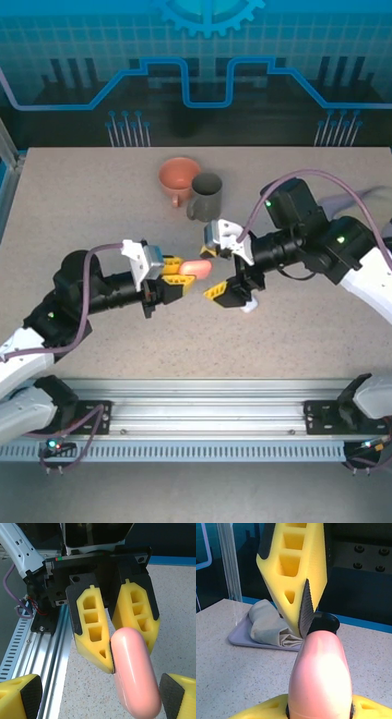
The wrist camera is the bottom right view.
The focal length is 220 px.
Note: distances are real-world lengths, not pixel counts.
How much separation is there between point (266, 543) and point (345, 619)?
692 mm

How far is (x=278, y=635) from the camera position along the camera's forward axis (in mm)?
568

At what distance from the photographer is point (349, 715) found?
65 mm

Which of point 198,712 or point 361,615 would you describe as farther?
point 361,615

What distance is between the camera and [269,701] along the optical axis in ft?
0.264

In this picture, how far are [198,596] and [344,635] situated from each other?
52.4cm

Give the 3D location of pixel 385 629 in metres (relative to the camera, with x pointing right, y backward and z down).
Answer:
(0.312, -0.704, 0.027)

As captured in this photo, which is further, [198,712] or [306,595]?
[198,712]

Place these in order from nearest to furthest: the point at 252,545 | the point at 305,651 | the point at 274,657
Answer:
the point at 305,651 → the point at 274,657 → the point at 252,545

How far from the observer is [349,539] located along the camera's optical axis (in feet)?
0.454

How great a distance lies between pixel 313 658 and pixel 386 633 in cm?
65.5

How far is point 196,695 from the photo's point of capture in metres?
0.462

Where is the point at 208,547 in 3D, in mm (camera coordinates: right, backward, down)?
(-295, -798, -256)

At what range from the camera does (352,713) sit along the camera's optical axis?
2.69 inches

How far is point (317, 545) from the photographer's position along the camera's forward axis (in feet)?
0.340

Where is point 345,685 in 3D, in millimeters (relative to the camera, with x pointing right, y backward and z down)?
(16, -64, 20)

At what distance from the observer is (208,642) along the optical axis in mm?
633

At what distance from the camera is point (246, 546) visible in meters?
0.833

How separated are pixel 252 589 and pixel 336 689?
0.881 metres

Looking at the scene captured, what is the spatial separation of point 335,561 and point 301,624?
81 millimetres

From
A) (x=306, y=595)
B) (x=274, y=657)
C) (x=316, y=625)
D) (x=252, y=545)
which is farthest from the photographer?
(x=252, y=545)
